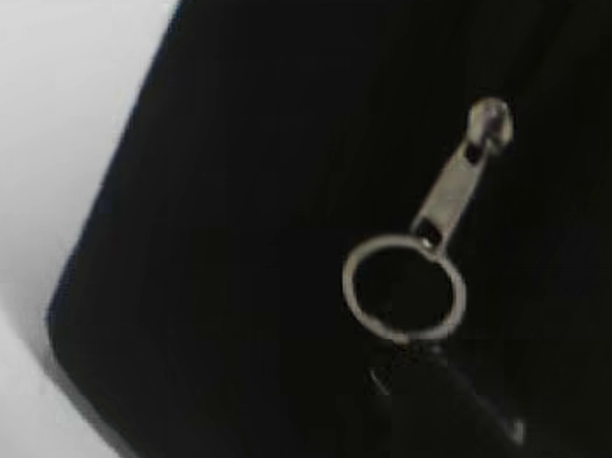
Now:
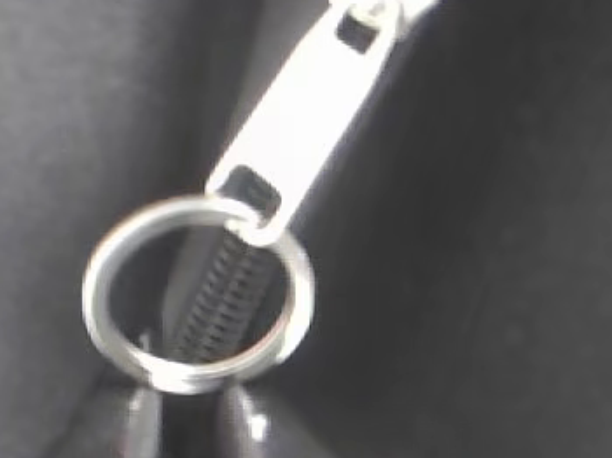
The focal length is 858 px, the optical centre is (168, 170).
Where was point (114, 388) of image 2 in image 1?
on the gripper
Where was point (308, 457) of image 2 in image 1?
on the gripper
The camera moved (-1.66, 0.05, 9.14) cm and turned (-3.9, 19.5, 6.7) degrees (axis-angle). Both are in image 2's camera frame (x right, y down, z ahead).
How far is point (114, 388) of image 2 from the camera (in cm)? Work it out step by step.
Match in image 1: it moves with the camera, so can't triangulate
Depth by eye: about 10.2 cm
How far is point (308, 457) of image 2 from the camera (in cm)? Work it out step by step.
Match in image 1: it moves with the camera, so can't triangulate
Depth by eye: about 8.6 cm
